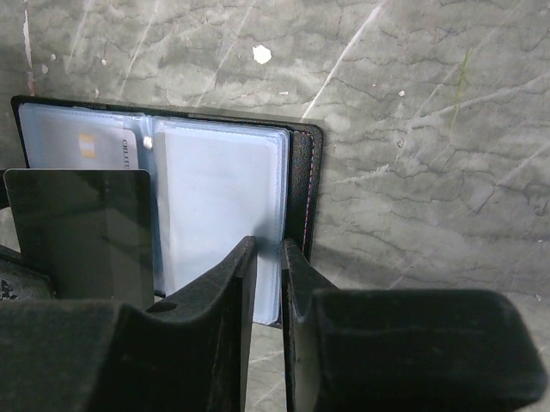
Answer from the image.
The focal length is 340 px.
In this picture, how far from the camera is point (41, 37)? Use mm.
157 mm
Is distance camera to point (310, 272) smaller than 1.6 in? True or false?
false
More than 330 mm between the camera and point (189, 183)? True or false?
false
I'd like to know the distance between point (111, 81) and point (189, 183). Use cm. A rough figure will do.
6 cm
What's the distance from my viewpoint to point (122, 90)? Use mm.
154 mm
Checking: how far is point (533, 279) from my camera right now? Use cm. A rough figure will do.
13 cm
